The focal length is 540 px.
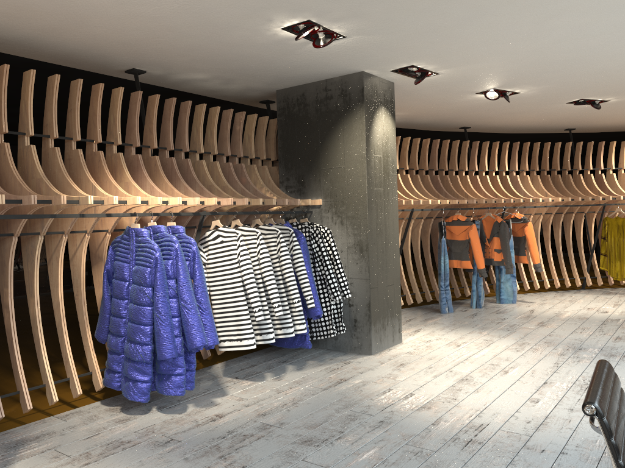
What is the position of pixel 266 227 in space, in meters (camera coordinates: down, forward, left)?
(0.03, 4.86, 0.41)

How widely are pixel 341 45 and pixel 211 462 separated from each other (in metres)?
3.25

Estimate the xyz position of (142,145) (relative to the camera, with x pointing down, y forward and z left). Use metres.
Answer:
(-0.70, 4.81, 1.51)

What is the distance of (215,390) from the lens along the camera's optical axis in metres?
4.35

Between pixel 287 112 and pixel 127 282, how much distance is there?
2.72 metres

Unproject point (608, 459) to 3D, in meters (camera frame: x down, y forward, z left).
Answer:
(1.27, 2.92, -1.60)

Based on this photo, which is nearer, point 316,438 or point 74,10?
point 316,438

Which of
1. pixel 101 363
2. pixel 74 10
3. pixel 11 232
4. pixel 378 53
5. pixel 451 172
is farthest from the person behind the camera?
pixel 451 172

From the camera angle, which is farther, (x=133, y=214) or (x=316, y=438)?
(x=133, y=214)

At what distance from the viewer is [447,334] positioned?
611cm

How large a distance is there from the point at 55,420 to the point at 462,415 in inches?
111

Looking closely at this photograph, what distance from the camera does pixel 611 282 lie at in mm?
9059

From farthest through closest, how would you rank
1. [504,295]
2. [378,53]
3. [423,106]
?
[504,295], [423,106], [378,53]

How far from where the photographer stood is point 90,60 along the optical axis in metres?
4.62

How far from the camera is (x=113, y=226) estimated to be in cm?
432

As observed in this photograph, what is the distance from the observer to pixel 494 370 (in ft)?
15.3

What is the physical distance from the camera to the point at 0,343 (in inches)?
255

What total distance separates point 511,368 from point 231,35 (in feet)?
11.9

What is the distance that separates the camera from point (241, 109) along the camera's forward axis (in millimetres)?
7484

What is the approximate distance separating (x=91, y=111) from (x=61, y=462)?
2682mm

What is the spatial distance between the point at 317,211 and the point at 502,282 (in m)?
3.77

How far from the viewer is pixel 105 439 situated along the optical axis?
3.43 m

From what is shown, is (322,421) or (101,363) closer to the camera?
(322,421)
